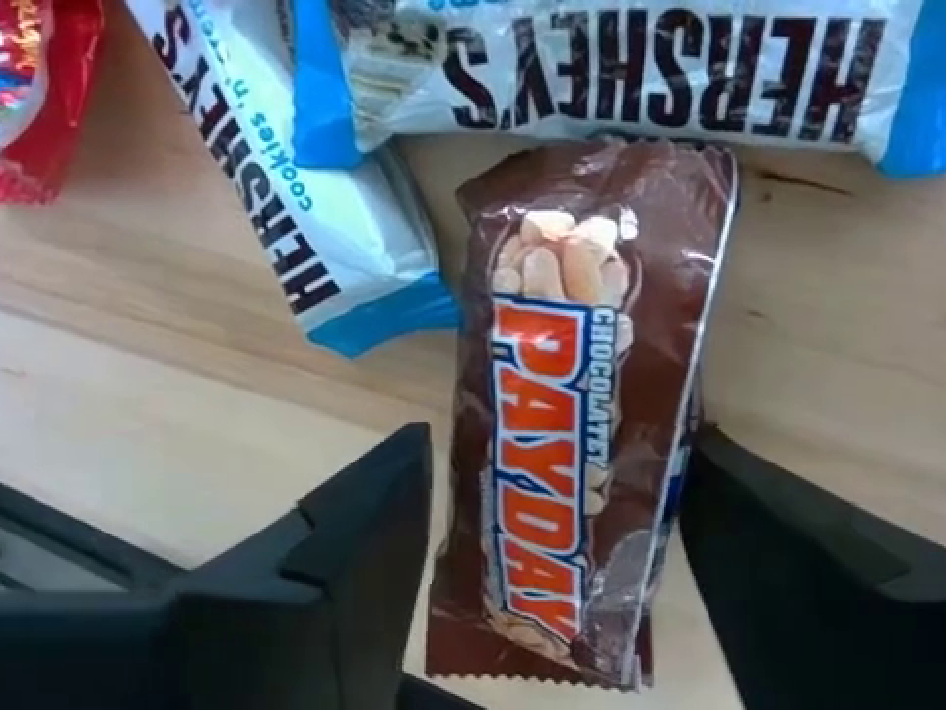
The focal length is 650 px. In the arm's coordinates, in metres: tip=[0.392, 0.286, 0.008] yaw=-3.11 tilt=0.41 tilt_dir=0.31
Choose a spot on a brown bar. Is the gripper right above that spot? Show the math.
Brown bar: at (568, 413)
Spot straight below the gripper: (568, 458)
Offset right in the image ~ 0.004 m
Offset up in the image ~ 0.019 m
Image right, in the arm's axes = (cos(yaw), sin(yaw)) = (cos(-3.11), sin(-3.11)) = (-1.000, -0.032)
Image up, in the arm's axes = (-sin(yaw), cos(yaw)) = (0.032, -1.000)
Move = offset right * image right + offset up * image up = 0.004 * (-1.000, -0.032) + 0.019 * (0.032, -1.000) = (-0.003, -0.019) m
Goal = tip + move = (0.392, 0.286) + (-0.003, -0.019) = (0.389, 0.267) m
Distance to move = sqrt((-0.003)**2 + (-0.019)**2) = 0.019 m
Lined up (within 0.02 m)? 0.019 < 0.02, so yes
